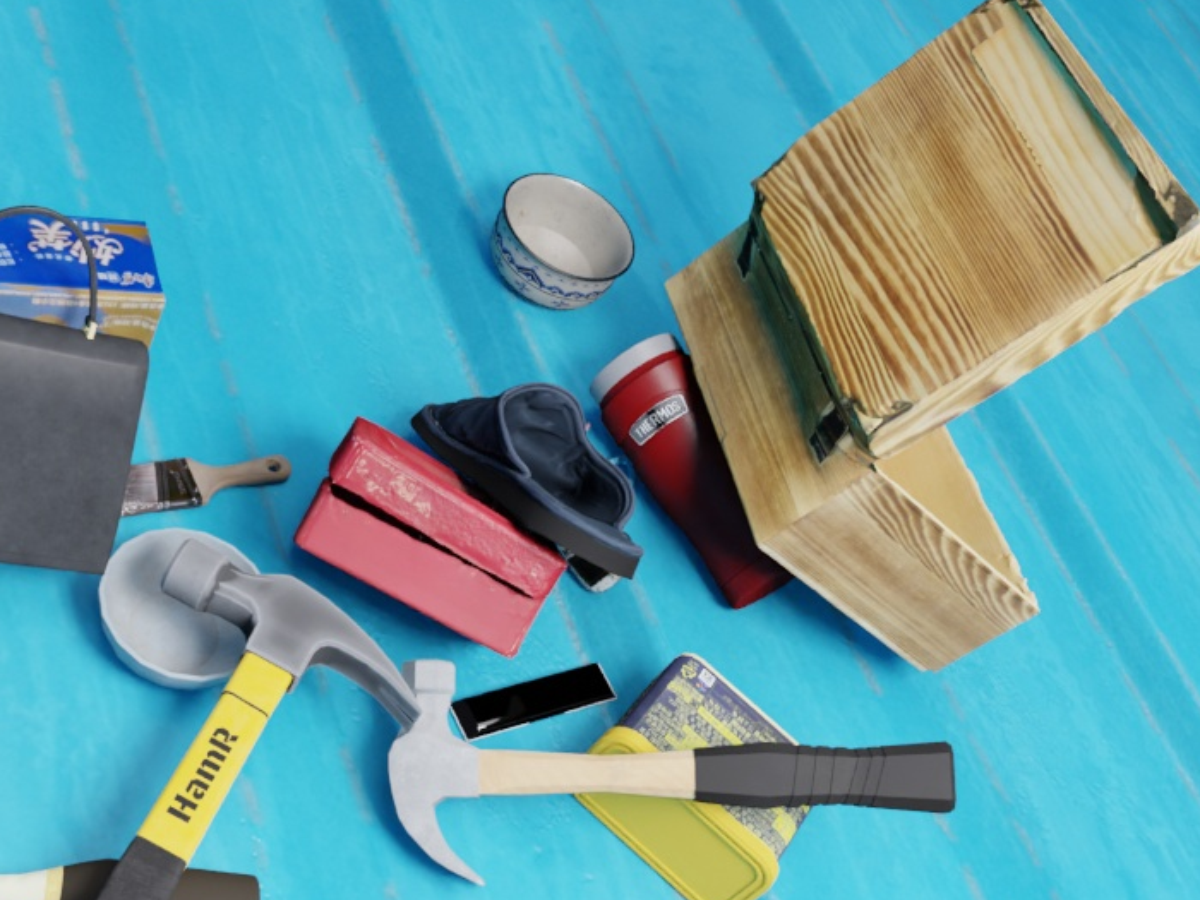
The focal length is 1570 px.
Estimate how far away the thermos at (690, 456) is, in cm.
117.1
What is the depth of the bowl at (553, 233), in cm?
126.4
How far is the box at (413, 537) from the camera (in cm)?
98.7
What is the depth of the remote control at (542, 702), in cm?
103.4
